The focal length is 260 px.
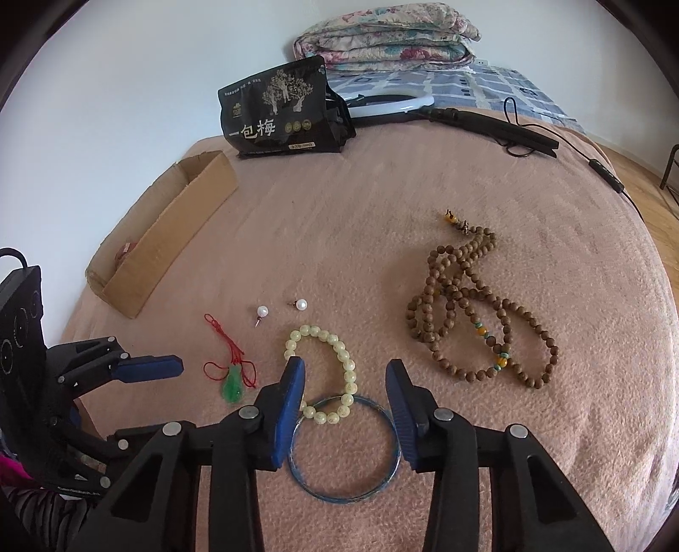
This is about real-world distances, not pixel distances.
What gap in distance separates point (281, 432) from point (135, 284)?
0.946 ft

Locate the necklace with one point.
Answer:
[475,314]

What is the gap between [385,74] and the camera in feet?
2.322

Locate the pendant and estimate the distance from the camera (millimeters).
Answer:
(232, 389), 173 millimeters

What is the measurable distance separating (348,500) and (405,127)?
459 mm

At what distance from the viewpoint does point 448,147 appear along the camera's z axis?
287 millimetres

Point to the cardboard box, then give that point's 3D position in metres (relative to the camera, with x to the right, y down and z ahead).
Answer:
[169,237], at (-0.212, -0.071, 0.269)

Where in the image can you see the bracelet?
[335,361]

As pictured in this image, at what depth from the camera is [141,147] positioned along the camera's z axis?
441 mm

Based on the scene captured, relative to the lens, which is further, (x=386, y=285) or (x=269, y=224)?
(x=269, y=224)

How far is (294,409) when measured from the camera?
93 millimetres

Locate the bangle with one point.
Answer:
(343, 488)

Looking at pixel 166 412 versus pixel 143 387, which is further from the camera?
pixel 143 387

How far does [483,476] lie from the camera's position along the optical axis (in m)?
0.106

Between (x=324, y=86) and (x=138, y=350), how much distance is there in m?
0.397

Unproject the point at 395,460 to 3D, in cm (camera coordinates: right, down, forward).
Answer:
(3.2, 9.4, 12.6)

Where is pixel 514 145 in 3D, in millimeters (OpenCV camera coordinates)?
(250, -215, 268)

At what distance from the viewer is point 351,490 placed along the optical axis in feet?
0.398

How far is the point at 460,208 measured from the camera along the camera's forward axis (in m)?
0.217

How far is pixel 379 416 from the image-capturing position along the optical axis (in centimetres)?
14.3

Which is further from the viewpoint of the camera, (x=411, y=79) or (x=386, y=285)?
(x=411, y=79)

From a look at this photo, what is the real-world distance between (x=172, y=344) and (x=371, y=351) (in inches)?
7.44
